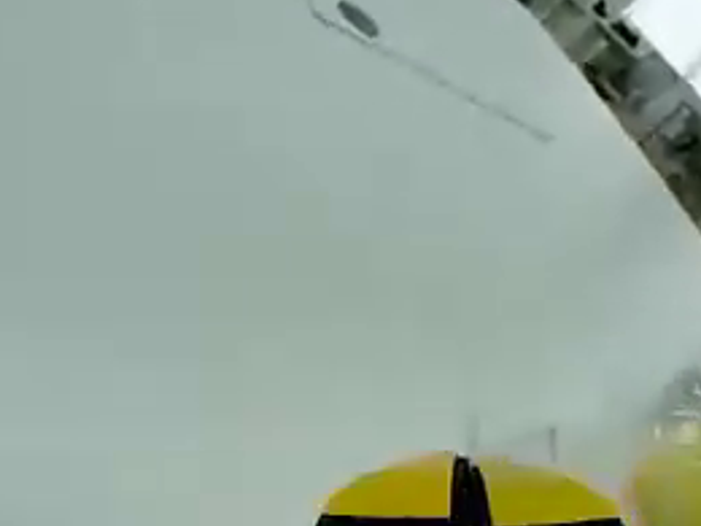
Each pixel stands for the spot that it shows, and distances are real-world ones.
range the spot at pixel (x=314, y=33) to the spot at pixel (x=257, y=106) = 11.3 cm
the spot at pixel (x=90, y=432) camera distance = 13.0 cm
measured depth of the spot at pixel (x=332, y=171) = 26.6 cm
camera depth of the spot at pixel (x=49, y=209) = 15.8 cm
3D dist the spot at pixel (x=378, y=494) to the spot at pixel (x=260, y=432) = 7.4 cm
